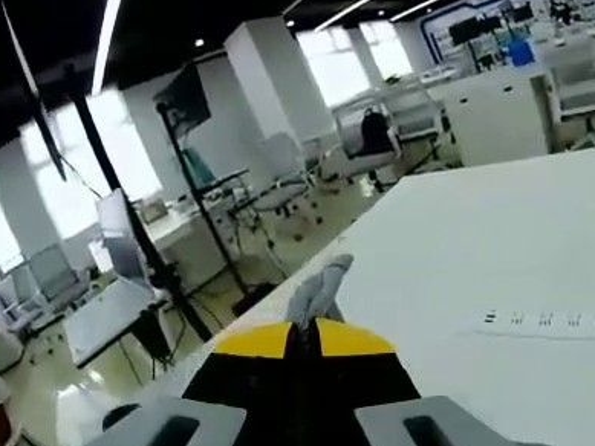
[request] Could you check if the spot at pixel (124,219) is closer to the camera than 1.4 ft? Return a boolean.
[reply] False
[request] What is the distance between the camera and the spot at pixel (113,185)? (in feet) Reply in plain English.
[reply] The distance from the camera to the spot at pixel (113,185) is 2.3 ft.
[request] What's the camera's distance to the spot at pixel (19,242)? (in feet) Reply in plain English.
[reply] From the viewpoint of this photo, the spot at pixel (19,242) is 10.8 ft away.
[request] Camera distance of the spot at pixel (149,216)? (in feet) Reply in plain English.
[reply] The spot at pixel (149,216) sits 9.2 ft from the camera.
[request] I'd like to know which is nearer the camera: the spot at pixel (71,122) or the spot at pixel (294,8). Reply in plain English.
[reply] Of the spot at pixel (71,122) and the spot at pixel (294,8), the one in front from the camera's view is the spot at pixel (71,122).
